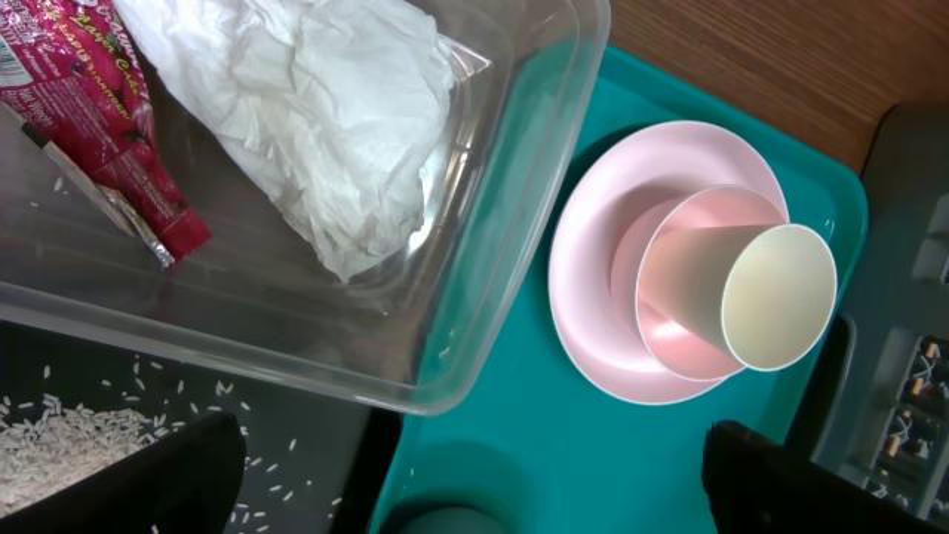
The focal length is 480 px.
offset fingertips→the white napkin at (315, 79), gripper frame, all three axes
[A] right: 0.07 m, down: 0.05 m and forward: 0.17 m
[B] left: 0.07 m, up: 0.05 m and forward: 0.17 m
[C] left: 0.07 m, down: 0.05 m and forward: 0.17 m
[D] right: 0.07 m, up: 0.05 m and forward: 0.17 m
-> [B] left: 0.07 m, up: 0.05 m and forward: 0.17 m
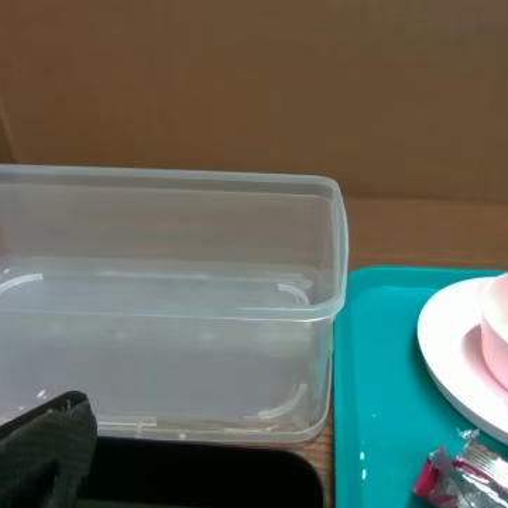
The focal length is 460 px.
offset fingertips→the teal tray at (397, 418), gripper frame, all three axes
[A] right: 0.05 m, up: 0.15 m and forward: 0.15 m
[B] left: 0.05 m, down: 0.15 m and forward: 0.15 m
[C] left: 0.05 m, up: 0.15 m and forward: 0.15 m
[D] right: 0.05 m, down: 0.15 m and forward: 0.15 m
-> [D] right: 0.05 m, down: 0.15 m and forward: 0.15 m
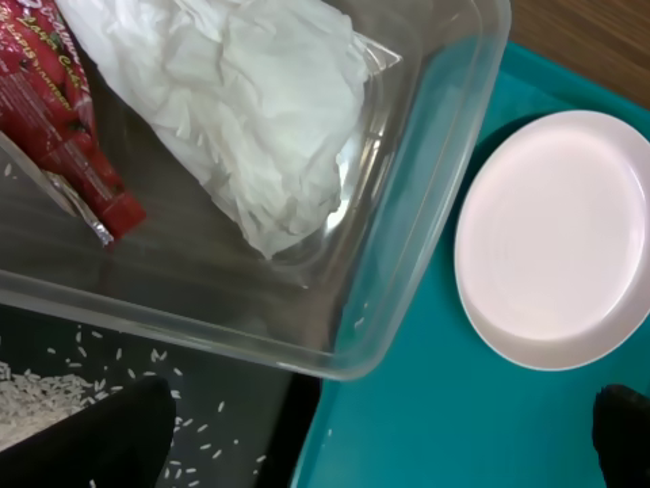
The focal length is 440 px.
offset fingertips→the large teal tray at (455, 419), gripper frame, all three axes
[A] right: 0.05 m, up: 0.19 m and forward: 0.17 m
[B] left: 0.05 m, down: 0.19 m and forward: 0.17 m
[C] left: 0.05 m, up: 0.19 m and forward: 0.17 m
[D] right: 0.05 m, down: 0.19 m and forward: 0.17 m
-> [D] right: 0.05 m, down: 0.19 m and forward: 0.17 m
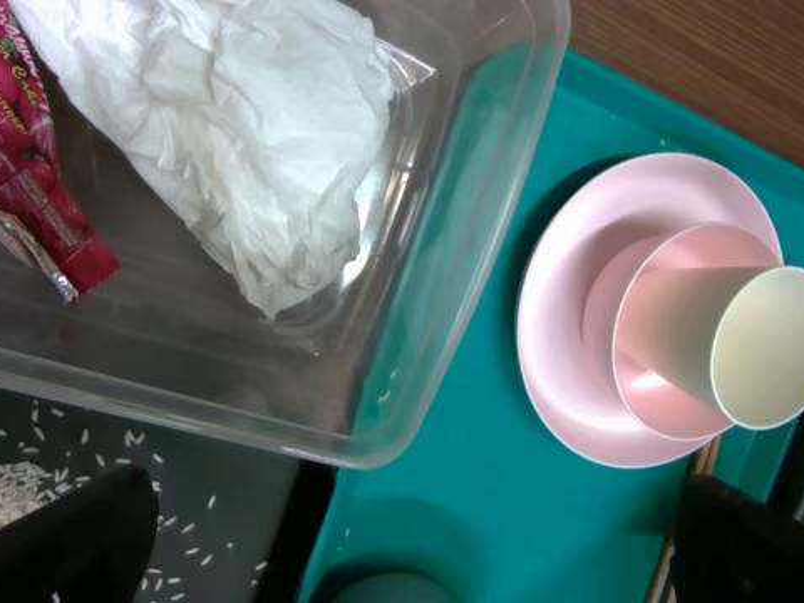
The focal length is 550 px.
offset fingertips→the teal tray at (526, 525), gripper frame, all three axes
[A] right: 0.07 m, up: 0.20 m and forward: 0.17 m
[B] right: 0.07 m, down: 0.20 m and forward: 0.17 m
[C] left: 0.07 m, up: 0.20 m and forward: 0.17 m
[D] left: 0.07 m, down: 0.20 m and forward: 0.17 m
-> [B] right: 0.07 m, down: 0.20 m and forward: 0.17 m
